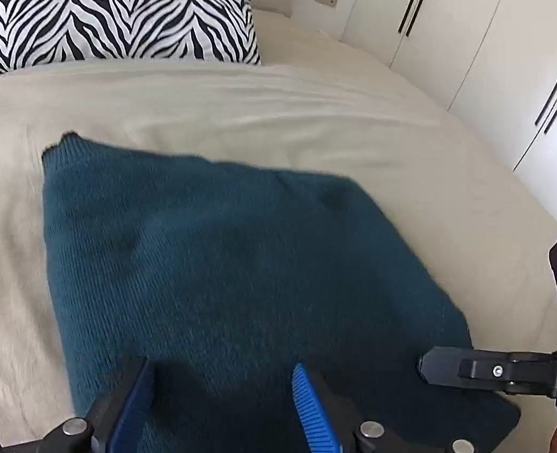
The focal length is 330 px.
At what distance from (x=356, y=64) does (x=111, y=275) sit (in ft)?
3.448

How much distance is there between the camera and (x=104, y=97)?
341mm

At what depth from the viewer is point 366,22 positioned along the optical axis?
1982 millimetres

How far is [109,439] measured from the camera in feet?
0.186

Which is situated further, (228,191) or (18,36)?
(18,36)

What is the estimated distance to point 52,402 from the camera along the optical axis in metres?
0.115

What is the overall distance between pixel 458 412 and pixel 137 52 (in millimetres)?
672

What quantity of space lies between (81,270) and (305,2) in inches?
88.03

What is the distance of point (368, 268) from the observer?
20.1cm

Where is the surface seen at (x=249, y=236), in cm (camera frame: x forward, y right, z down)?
(17.8, -1.6, 0.6)

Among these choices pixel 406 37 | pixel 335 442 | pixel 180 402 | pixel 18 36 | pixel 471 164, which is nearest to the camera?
pixel 335 442

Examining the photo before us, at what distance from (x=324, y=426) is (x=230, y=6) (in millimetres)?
743

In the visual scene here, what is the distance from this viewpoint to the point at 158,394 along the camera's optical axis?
0.343ft

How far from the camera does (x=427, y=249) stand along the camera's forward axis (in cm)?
31.8

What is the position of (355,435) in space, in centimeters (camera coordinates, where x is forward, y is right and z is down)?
(7.0, 2.2, 5.2)

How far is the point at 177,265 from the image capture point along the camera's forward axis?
0.149m

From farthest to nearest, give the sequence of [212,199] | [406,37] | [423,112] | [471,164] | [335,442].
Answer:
[406,37], [423,112], [471,164], [212,199], [335,442]

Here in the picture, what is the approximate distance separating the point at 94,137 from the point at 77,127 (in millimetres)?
34

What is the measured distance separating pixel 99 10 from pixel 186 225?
0.551m

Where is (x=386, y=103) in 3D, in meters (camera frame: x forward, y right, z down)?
(0.689, 0.253, -0.286)

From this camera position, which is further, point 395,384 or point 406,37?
point 406,37

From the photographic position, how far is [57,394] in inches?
4.71
